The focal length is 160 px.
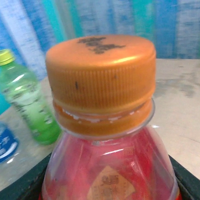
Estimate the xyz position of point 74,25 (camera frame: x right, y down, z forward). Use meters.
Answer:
(-0.119, -0.349, 0.760)

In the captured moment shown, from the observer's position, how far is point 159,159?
0.174 ft

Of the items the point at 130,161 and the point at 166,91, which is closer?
the point at 130,161

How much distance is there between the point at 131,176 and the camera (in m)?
0.045

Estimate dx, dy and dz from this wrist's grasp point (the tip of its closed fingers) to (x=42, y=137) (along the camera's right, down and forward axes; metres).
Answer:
(-0.132, 0.051, 0.272)

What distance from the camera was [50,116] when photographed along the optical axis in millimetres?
368

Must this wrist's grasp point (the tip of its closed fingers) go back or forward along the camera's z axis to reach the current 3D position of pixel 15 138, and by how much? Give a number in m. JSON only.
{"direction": "forward", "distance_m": 0.204}

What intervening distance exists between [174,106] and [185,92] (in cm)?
6.9

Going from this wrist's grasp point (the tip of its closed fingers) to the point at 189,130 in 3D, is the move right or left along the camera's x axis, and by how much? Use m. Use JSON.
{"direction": "right", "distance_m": 0.185}

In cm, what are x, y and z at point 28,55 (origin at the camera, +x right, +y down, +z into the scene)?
(-26.8, -16.9, 62.3)

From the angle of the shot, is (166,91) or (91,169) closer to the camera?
(91,169)

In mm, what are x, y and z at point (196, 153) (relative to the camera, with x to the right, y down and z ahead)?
(181, 100, 295)

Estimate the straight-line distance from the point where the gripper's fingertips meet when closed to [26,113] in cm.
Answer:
27.4

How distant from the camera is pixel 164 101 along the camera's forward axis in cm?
42.5

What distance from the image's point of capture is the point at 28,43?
615 millimetres

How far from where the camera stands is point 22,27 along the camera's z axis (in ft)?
1.930

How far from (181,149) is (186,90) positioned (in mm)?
196

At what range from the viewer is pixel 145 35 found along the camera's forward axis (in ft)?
2.115

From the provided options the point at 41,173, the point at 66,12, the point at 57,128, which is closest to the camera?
the point at 41,173

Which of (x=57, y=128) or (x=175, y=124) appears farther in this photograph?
(x=57, y=128)

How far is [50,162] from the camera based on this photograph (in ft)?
0.240

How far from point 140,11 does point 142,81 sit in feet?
2.169

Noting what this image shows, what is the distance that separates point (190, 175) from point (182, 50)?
26.16 inches

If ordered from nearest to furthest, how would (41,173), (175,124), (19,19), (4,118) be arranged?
(41,173)
(175,124)
(4,118)
(19,19)

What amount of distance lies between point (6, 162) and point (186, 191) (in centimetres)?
31.3

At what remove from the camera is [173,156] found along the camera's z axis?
11.86 inches

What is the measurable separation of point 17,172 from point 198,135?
386mm
